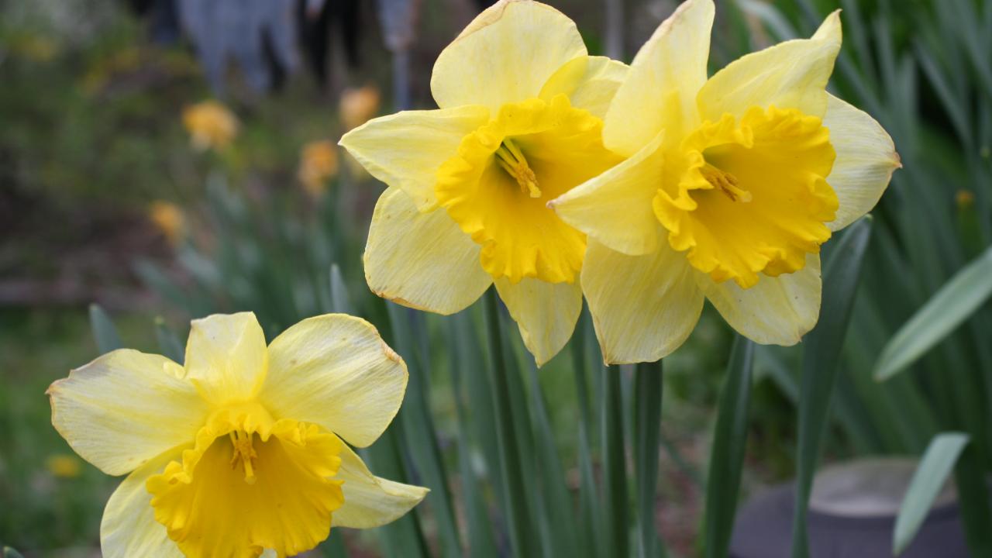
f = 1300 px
how far away is the daffodil petal located at (125, 410) from the camera in this shot
Measure in centimeters. No need to be exact.
30
How far does the daffodil petal located at (125, 410) sit from the spot at pixel (387, 217) (centimeters)? No need to be exact.
8
How far does the camera sit from the spot at pixel (800, 239) (centimeters)? No need to be exact.
29
What's the range from the camera to the flower center located at (524, 187) (centimeters)? No need to be exact.
30
Not the pixel distance, the real one: how far is the spot at pixel (800, 239) from the flower center located at (524, 187) (centimeters)? No need to be exact.
6
